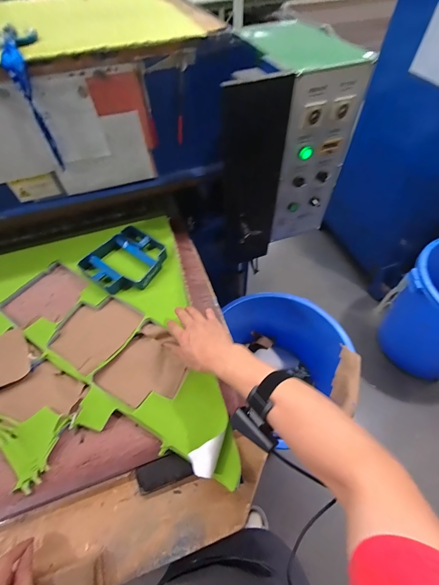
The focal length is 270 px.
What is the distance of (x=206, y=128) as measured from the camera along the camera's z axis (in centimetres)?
67.6

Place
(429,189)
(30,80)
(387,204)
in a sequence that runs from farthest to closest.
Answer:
(387,204), (429,189), (30,80)

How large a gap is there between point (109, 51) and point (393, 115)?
1411 millimetres

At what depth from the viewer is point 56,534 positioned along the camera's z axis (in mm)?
438

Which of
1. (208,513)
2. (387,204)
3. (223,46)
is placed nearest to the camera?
(208,513)

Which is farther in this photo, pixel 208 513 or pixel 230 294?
pixel 230 294

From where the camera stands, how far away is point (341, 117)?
612 mm

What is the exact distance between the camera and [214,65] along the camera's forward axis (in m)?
0.58

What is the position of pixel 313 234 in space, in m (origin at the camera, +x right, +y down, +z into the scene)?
(0.677, -0.419, 1.944)

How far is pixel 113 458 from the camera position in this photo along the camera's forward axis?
47.1 cm

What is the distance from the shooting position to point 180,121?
2.048 feet

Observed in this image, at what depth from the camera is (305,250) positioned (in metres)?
1.98

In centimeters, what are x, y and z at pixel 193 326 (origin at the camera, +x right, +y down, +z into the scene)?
(-4.7, 6.1, 49.1)

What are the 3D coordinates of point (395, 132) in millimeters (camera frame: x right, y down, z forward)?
(873, -792, 1343)

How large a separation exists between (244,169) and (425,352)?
4.312 feet

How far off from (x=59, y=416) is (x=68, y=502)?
0.451 feet

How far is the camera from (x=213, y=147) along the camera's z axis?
726 mm

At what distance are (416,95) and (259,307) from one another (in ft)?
3.89

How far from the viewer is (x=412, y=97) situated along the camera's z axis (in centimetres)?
123.1

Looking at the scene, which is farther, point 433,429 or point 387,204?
point 387,204

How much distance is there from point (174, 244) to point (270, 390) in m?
0.51

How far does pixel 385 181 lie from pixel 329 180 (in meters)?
0.98

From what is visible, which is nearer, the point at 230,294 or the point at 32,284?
the point at 32,284
